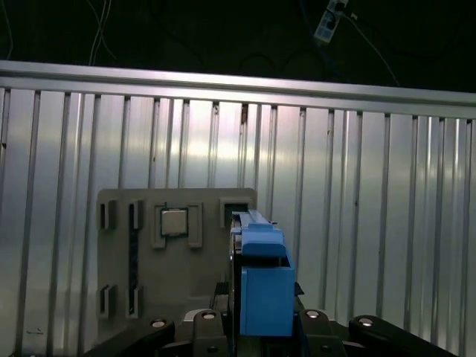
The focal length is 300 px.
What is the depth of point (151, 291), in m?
0.38
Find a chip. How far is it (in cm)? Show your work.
Location: (174, 222)
Edge pixels: (174, 209), (174, 236)
Size in the image = 236 - 209 = 27 px
Actual size ≈ 3.5 cm
Depth = focal length * actual size / size in the image = 300 * 3.5 / 27 = 38.9 cm
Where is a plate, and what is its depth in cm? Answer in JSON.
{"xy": [126, 268], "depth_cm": 38.0}
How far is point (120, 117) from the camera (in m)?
0.40
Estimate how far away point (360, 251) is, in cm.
40.3
